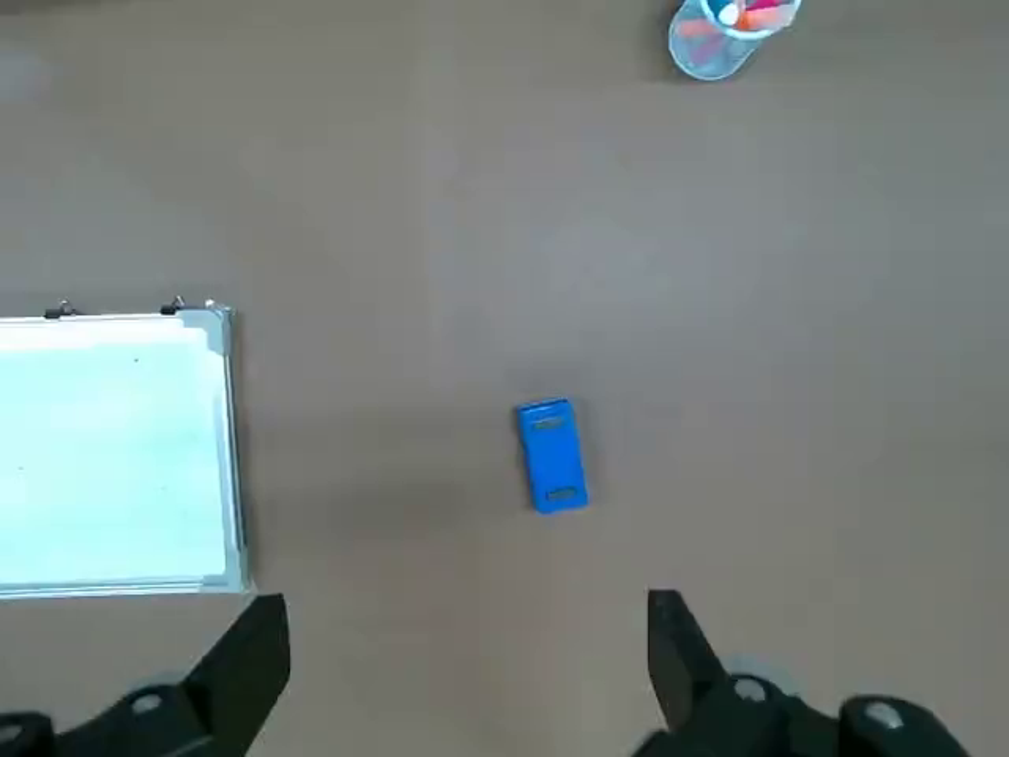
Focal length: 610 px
1. Judging by the image, how wide do you think the eraser at column 549, row 456 is?
a: 11.0 cm
b: 5.6 cm
c: 21.7 cm
b: 5.6 cm
2. What is the length of the eraser at column 549, row 456 at its widest or tallest, whichever is longer?
a: 5.3 cm
b: 11.2 cm
c: 16.4 cm
d: 7.7 cm
b: 11.2 cm
